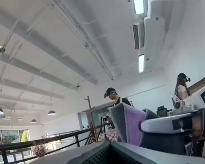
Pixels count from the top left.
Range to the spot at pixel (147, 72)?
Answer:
4530 mm
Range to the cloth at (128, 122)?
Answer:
152 mm
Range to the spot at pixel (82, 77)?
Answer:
4397 mm
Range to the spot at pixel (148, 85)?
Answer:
4240 mm
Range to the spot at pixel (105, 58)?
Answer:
3415 mm
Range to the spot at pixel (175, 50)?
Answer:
2608 mm
